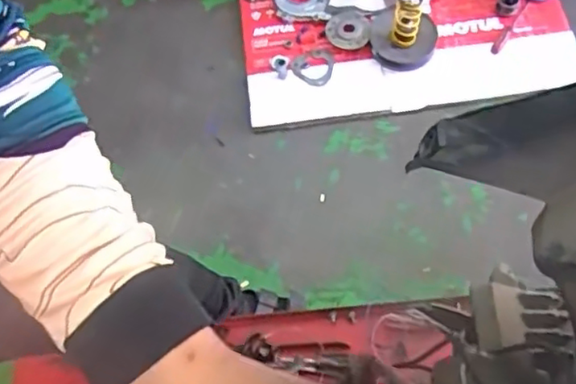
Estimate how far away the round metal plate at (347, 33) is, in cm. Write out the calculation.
Edges: (324, 30), (369, 30)
Physical size ≈ 10.8 cm
Size in the image = 369 - 324 = 45 px
Focal length ≈ 630 px
Distance from the camera = focal length · physical size / size in the image = 630 · 10.8 / 45 = 151.2 cm
